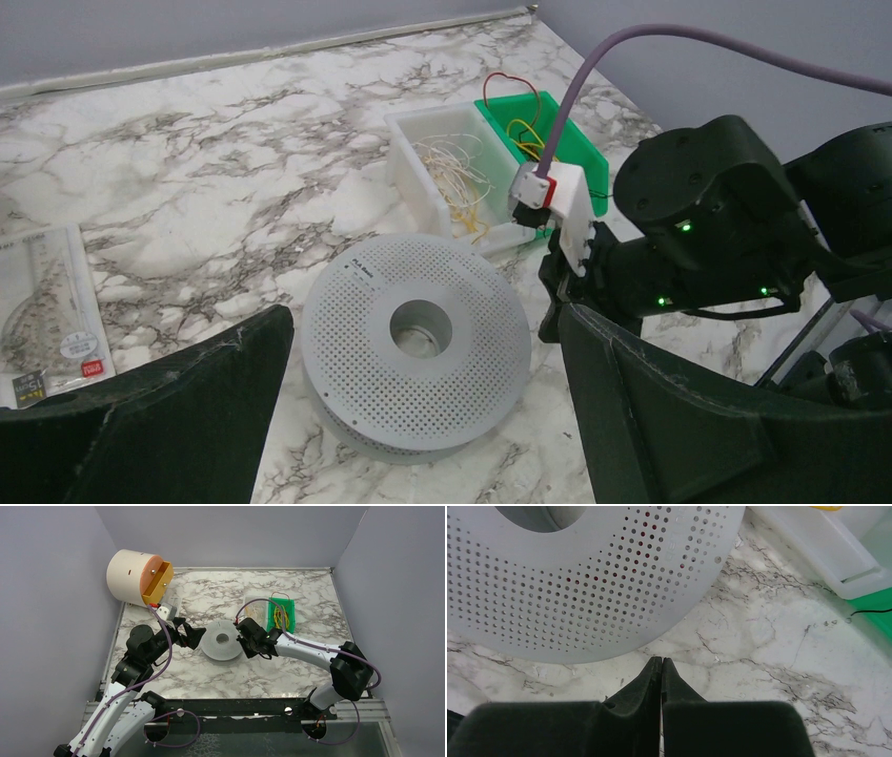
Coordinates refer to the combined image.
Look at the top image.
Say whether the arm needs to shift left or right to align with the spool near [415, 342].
left
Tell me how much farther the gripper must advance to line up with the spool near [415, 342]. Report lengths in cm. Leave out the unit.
14.0
